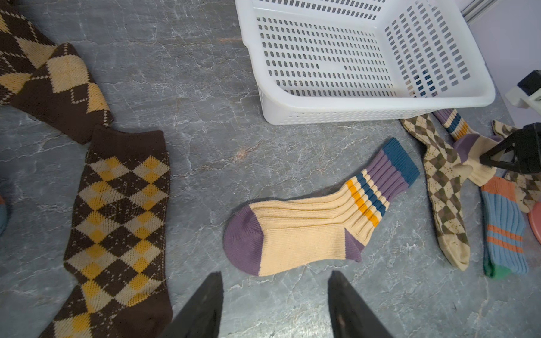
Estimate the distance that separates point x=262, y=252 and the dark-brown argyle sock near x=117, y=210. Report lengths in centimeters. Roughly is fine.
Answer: Somewhere around 15cm.
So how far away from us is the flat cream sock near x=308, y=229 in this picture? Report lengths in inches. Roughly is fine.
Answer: About 10in.
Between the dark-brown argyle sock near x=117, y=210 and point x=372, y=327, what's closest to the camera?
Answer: Point x=372, y=327 is nearer the lens.
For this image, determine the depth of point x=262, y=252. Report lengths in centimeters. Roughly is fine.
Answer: Approximately 23cm.
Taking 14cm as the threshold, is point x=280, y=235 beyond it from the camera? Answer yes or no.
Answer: Yes.
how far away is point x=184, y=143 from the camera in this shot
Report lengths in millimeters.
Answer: About 243mm.
